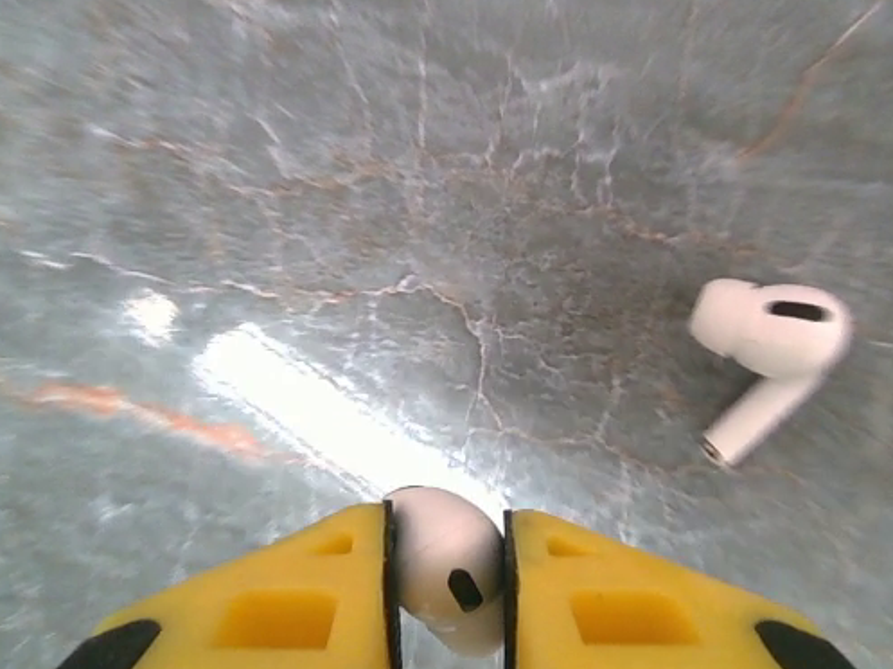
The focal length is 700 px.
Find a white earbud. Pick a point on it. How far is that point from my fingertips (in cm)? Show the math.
Where the fingertips would meet: at (457, 544), depth ≈ 9.3 cm
White earbud: at (450, 547), depth ≈ 8.4 cm
Ahead = object depth - fingertip depth = 8.4 - 9.3 = -0.9 cm
Right of the fingertips ≈ -0.1 cm
Down from the fingertips ≈ -0.3 cm
Distance = sqrt(ahead^2 + right^2 + down^2) = sqrt((-0.9)^2 + (-0.1)^2 + (-0.3)^2) = 1.0 cm
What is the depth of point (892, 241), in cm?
11.2
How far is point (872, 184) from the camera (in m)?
0.111
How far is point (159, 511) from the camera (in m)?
0.151
